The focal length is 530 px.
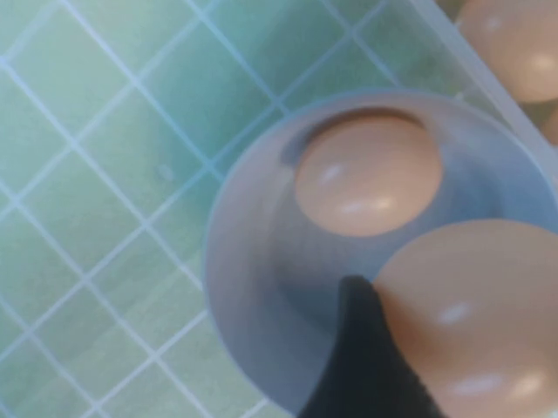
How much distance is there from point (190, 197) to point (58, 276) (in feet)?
0.247

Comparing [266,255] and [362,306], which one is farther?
[266,255]

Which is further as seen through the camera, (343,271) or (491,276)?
(343,271)

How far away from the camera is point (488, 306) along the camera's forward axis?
10.5 centimetres

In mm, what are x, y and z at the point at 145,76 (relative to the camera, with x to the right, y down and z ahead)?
(-54, -59, 226)

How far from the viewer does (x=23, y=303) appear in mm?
252

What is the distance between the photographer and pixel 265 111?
0.218 metres

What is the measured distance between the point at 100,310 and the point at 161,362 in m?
0.037

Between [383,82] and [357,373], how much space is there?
0.156 m

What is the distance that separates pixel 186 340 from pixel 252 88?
0.384 feet

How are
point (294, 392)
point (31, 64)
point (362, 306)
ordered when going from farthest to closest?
point (31, 64), point (294, 392), point (362, 306)

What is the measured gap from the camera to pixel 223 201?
0.618ft

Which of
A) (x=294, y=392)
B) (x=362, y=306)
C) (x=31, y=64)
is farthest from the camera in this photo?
(x=31, y=64)

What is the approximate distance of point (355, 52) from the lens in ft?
0.685

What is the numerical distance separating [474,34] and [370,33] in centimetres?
4.8

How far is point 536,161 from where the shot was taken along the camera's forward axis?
0.517ft

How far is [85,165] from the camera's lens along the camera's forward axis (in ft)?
0.776

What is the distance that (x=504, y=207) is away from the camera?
0.189 metres

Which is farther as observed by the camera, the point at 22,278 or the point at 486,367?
the point at 22,278

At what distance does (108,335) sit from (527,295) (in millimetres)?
195

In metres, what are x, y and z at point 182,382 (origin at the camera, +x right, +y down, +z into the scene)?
(-0.041, 0.078, 0.245)

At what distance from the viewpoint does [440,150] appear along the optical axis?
19.5cm

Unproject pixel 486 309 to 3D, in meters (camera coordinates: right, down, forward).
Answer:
(0.042, 0.019, 0.105)
